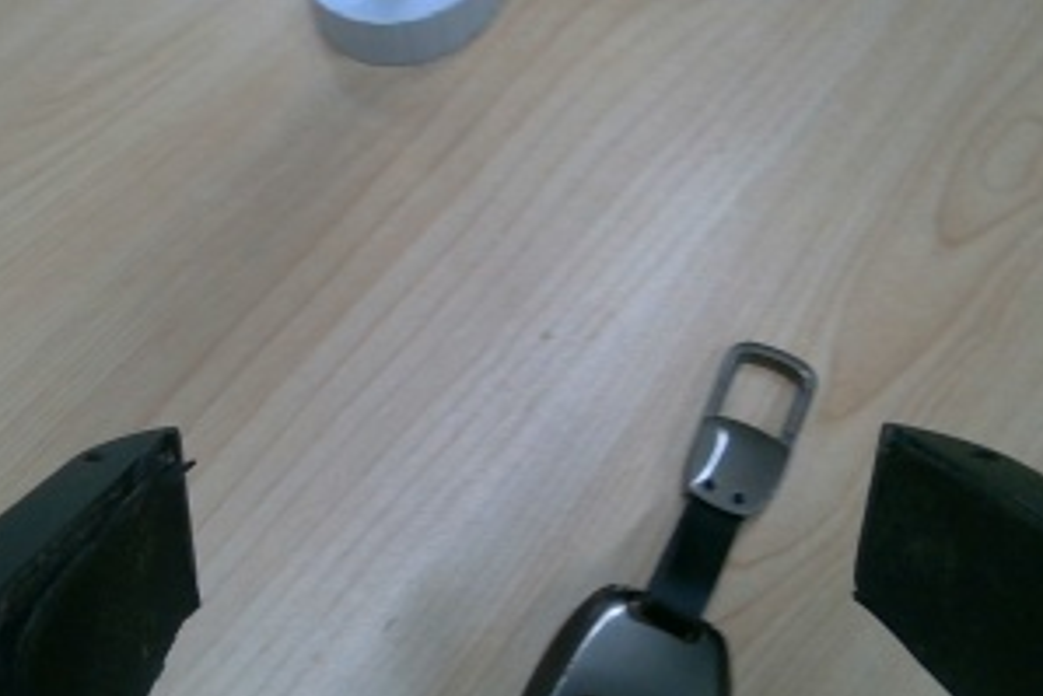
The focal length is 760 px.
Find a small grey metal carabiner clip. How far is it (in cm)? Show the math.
Location: (736, 456)
Opposite edges: (704, 413), (789, 444)
Span in the image = sqrt((789 - 704)^2 + (444 - 413)^2) = 90 px
Actual span: about 2.0 cm
Depth = focal length * actual span / span in the image = 760 * 2.0 / 90 = 16.9 cm
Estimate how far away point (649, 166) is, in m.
0.202
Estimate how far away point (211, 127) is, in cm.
22.2
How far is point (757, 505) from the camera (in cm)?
16.5
